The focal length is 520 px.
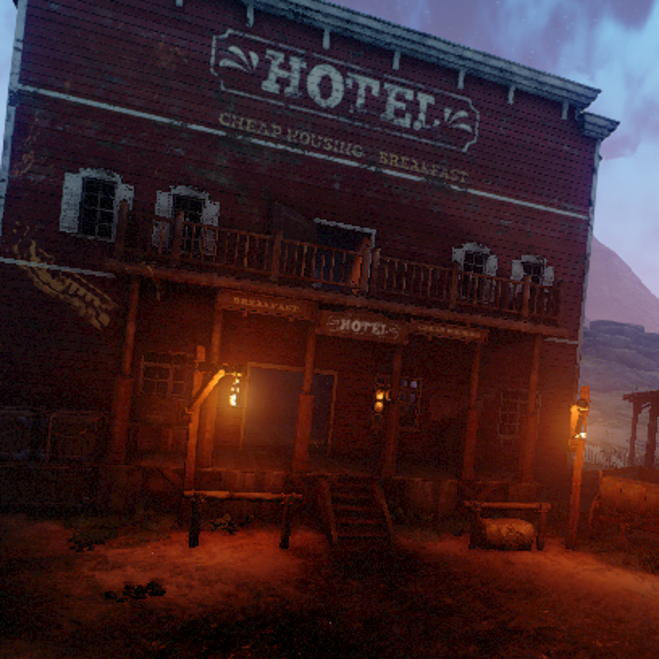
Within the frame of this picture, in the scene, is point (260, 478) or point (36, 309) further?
point (36, 309)

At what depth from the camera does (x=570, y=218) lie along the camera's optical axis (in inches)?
634

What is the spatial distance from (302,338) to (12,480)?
709cm

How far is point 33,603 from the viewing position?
6168 mm

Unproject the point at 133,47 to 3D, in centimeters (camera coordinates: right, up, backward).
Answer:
(-465, 672, -1391)

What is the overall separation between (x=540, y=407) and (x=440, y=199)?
23.0 ft

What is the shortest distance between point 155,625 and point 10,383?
8.94 metres

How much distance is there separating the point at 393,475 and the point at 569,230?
1008 centimetres

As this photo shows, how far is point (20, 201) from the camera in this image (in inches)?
514

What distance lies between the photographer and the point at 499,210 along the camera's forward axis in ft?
51.2

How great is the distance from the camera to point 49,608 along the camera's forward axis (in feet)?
19.8

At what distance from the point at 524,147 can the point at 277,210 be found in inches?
323

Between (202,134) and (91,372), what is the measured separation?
6519 millimetres

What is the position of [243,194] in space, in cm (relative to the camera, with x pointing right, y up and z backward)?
(-214, 339, -1409)

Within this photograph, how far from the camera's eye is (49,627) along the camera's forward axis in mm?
5585

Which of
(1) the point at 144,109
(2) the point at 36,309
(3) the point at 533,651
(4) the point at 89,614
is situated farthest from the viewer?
(1) the point at 144,109

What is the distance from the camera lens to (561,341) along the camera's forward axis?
15690 mm

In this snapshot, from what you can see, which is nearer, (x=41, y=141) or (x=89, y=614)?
(x=89, y=614)

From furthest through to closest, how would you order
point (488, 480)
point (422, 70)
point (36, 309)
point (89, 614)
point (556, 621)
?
point (422, 70) > point (36, 309) > point (488, 480) > point (556, 621) > point (89, 614)

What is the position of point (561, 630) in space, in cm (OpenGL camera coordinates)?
(302, -393, -608)

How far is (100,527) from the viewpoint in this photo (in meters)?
9.12

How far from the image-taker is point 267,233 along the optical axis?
14.1 m

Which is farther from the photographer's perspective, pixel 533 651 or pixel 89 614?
pixel 89 614
